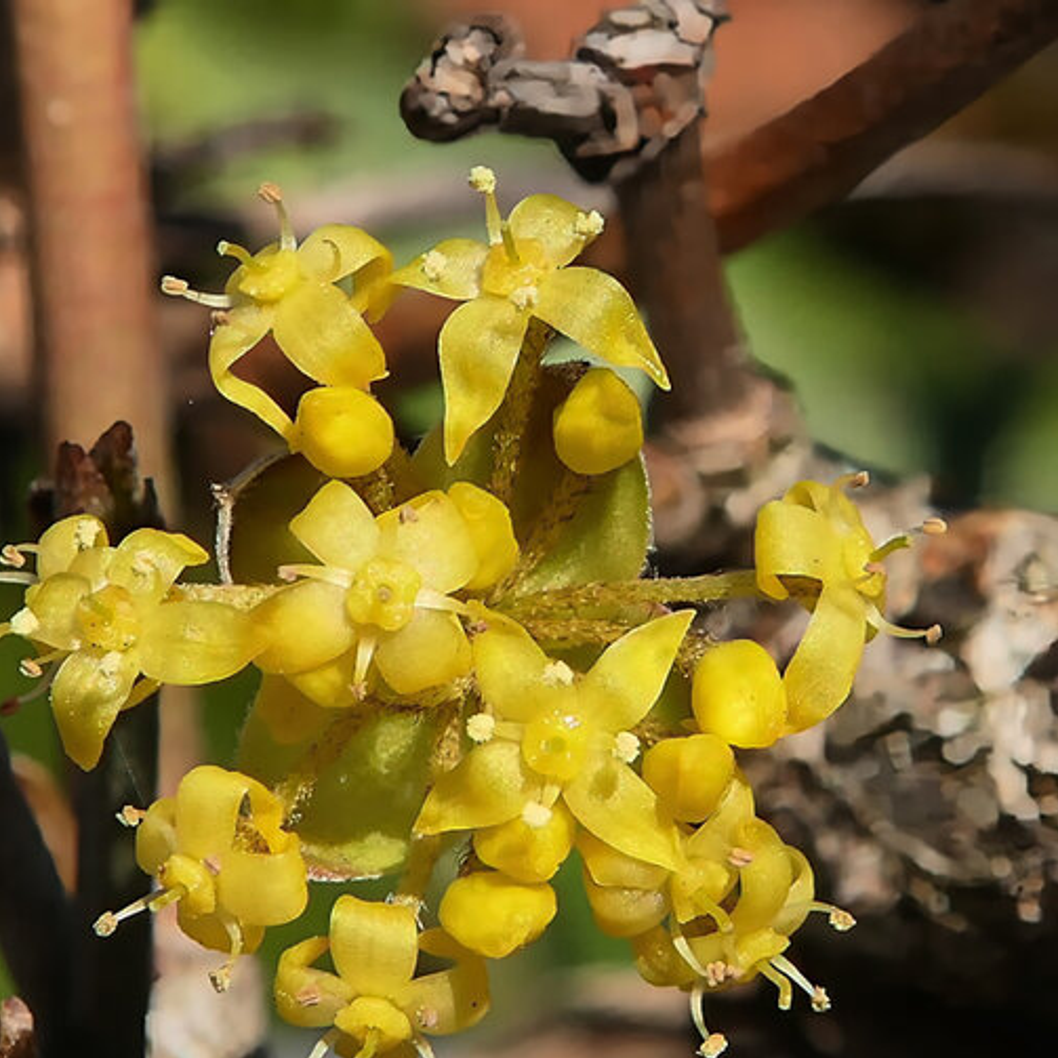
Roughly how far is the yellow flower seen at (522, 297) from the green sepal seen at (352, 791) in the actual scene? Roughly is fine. approximately 1 cm
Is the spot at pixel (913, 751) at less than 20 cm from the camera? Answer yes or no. yes
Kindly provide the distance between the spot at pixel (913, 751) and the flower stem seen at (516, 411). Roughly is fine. approximately 2 cm
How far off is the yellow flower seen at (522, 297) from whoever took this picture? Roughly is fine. approximately 7 cm
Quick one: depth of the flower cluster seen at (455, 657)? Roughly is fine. approximately 7 cm
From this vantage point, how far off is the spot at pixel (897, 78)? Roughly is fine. approximately 8 cm
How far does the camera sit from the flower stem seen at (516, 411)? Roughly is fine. approximately 7 cm
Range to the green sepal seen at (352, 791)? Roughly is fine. approximately 7 cm
